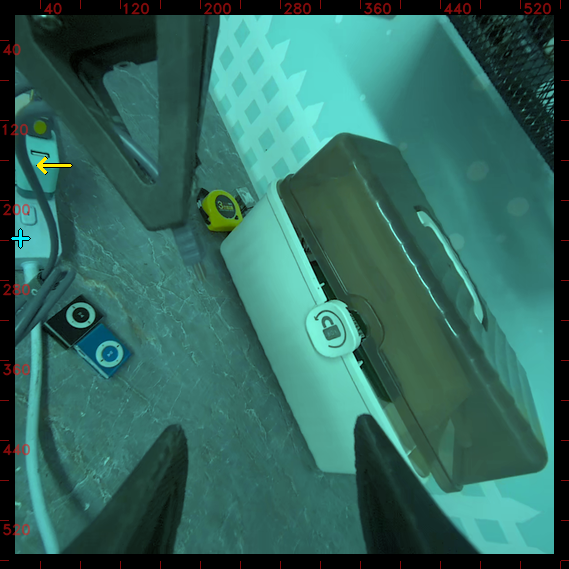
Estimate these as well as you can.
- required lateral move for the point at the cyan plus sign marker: left
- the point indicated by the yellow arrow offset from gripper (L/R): 0.18 m left
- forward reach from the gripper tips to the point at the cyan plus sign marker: 0.17 m
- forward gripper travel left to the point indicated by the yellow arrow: 0.19 m
